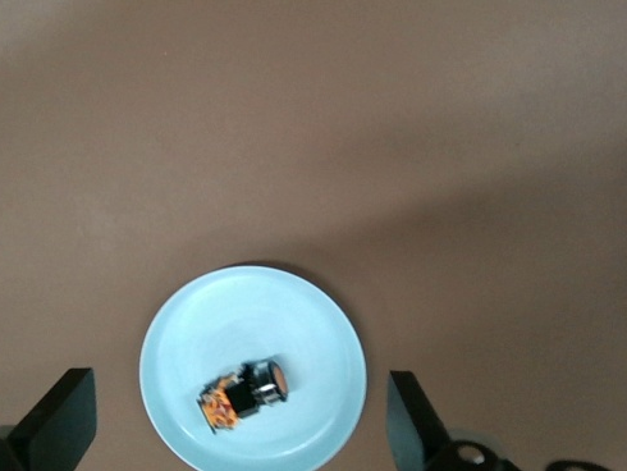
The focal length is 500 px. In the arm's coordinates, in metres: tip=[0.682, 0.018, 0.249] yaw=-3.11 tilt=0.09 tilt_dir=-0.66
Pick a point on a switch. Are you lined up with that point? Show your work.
Switch: at (247, 388)
Spot straight below the gripper: (280, 277)
Error right in the picture ≈ -0.028 m
Error up in the picture ≈ -0.087 m
Picture right, in the arm's axes = (cos(yaw), sin(yaw)) = (cos(-3.11), sin(-3.11)) = (-1.000, -0.032)
Picture up, in the arm's axes = (-sin(yaw), cos(yaw)) = (0.032, -1.000)
Move = error right × picture right + error up × picture up = -0.028 × (-1.000, -0.032) + (-0.087) × (0.032, -1.000) = (0.025, 0.088) m
New position = tip + move = (0.682, 0.018) + (0.025, 0.088) = (0.707, 0.106) m
Length of the move = √(0.025² + 0.088²) = 0.091 m
Lined up (within 0.02 m)? 0.091 ≥ 0.02, so no
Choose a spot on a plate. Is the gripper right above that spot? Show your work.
Plate: at (243, 314)
Spot straight below the gripper: (280, 277)
Error right in the picture ≈ -0.032 m
Error up in the picture ≈ -0.032 m
Picture right, in the arm's axes = (cos(yaw), sin(yaw)) = (cos(-3.11), sin(-3.11)) = (-1.000, -0.032)
Picture up, in the arm's axes = (-sin(yaw), cos(yaw)) = (0.032, -1.000)
Move = error right × picture right + error up × picture up = -0.032 × (-1.000, -0.032) + (-0.032) × (0.032, -1.000) = (0.031, 0.033) m
New position = tip + move = (0.682, 0.018) + (0.031, 0.033) = (0.713, 0.051) m
Length of the move = √(0.031² + 0.033²) = 0.045 m
Lined up (within 0.02 m)? 0.045 ≥ 0.02, so no
